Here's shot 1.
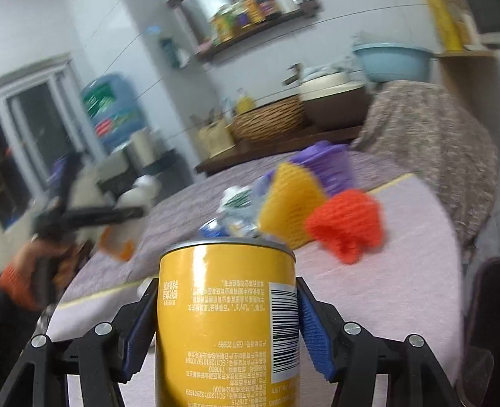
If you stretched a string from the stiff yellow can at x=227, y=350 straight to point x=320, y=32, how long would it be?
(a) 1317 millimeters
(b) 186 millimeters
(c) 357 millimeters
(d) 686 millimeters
a
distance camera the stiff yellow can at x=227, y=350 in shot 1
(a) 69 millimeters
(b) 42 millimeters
a
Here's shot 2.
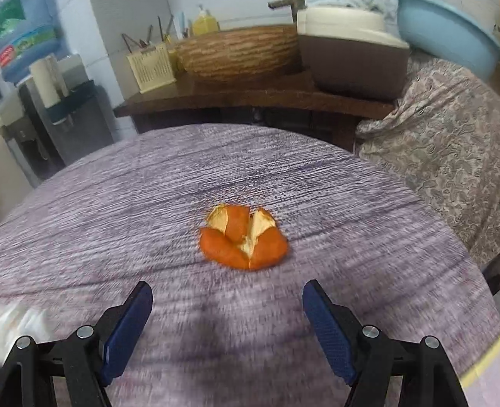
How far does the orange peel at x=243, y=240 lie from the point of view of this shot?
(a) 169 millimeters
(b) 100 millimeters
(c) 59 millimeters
a
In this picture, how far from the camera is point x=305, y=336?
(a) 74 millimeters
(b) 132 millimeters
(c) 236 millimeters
b
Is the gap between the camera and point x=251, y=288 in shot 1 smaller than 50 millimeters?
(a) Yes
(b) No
b
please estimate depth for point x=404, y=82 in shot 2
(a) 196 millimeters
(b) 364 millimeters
b
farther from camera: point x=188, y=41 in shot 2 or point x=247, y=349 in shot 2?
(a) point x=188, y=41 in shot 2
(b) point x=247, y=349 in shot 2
a
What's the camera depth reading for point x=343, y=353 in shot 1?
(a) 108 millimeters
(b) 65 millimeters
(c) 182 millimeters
b
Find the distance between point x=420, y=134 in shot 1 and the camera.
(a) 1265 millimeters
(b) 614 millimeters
b
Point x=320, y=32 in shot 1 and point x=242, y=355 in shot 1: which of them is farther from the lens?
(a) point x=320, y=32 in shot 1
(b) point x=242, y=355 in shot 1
a
